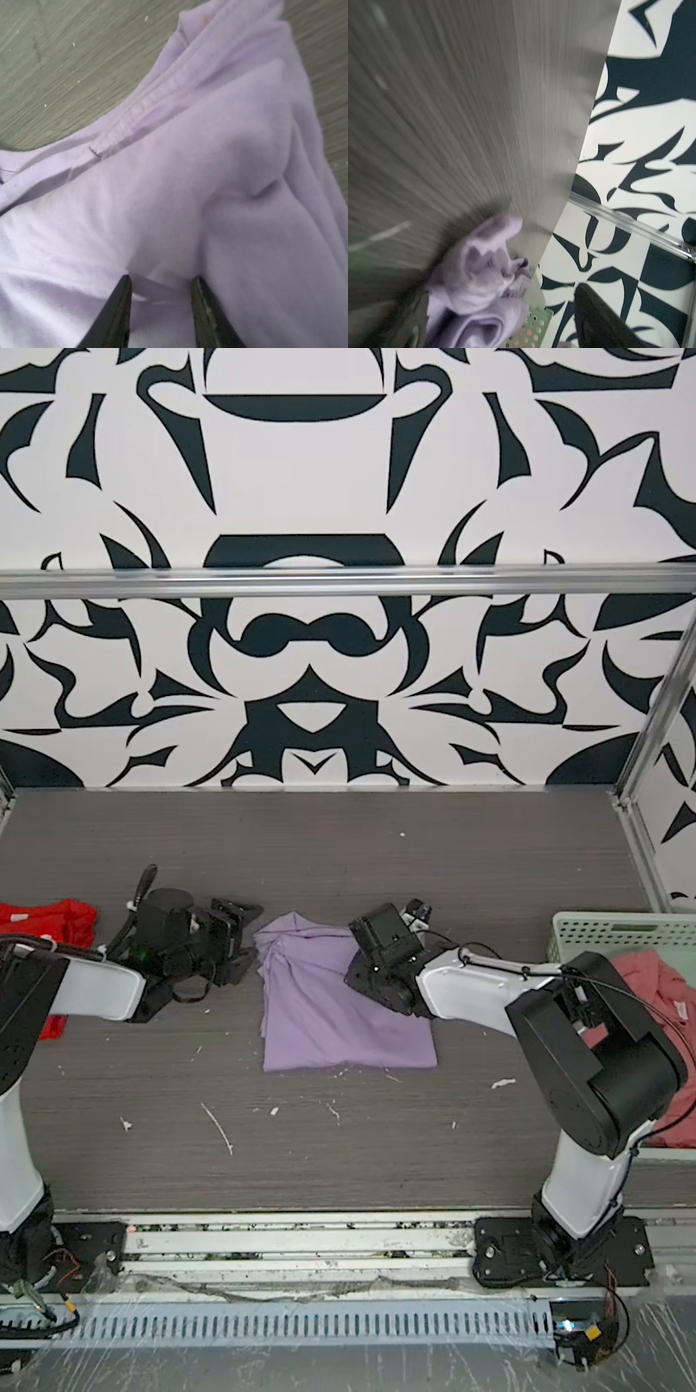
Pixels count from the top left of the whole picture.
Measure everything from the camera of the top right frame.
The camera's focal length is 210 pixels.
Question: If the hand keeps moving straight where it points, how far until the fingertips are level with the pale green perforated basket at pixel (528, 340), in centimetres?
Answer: 19 centimetres

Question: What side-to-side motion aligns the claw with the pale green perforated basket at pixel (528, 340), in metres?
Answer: Right by 0.07 metres

